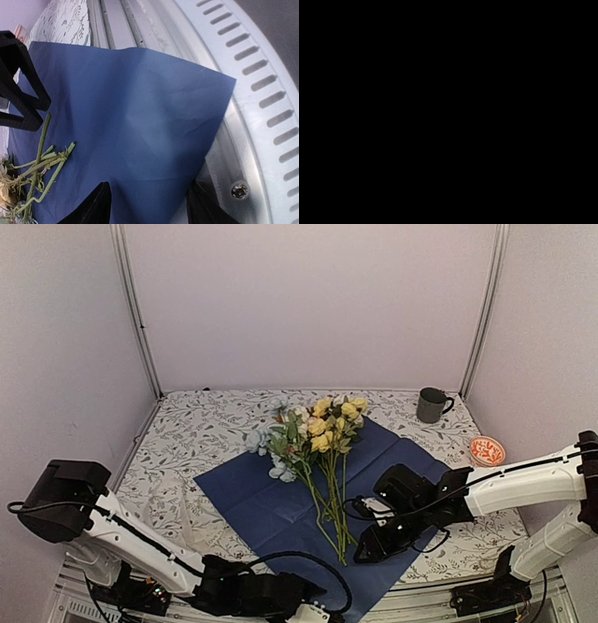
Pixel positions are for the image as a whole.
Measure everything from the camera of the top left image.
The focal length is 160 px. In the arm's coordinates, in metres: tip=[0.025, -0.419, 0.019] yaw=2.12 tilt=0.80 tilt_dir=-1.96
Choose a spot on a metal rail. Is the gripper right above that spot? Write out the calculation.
Metal rail: pixel (254, 140)
Spot straight below the gripper: (155, 186)
Error right in the image ~ 0.063 m
Error up in the image ~ 0.030 m
Image right, in the arm's axes = (cos(yaw), sin(yaw)) = (cos(2.12), sin(2.12)) = (-0.522, 0.853)
Image up, in the arm's axes = (-sin(yaw), cos(yaw)) = (-0.853, -0.522)
Move = error right * image right + error up * image up = 0.063 * (-0.522, 0.853) + 0.030 * (-0.853, -0.522) = (-0.058, 0.038) m
Target = tip + move = (0.025, -0.419) + (-0.058, 0.038) = (-0.033, -0.381) m
Distance to move = sqrt((-0.058)**2 + 0.038**2) = 0.069 m
Lined up (within 0.02 m)? 0.069 >= 0.02, so no
